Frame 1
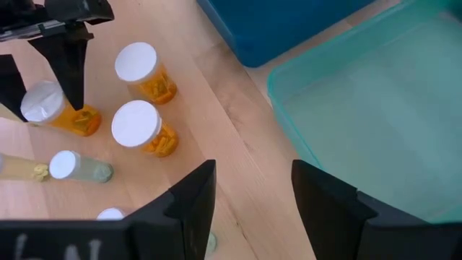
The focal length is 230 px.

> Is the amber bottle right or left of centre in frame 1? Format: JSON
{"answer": "left"}
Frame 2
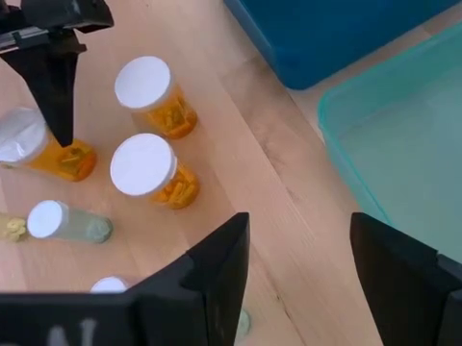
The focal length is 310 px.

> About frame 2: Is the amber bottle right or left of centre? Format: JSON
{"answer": "left"}
